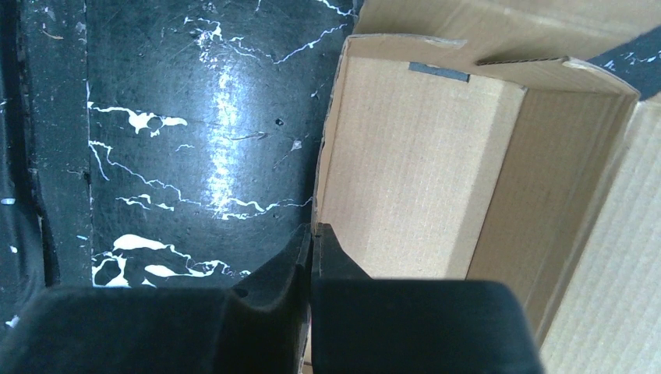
My fingers vs the paper box at pixel (413, 171): how far apart, left to right?
right 4.9 cm
The paper box at pixel (413, 171): still ahead of the fingertips after they advance 6.9 cm in the direction they face? (yes/no)
no
